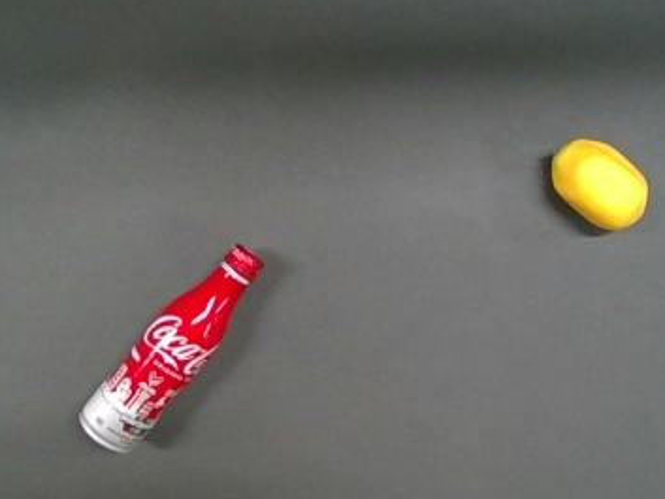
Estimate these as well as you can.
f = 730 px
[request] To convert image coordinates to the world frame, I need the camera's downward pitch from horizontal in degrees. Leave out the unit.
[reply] 88
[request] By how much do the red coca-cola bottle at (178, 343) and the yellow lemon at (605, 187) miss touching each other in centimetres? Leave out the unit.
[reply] 24
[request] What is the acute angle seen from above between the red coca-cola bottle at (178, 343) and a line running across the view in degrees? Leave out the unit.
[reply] 50
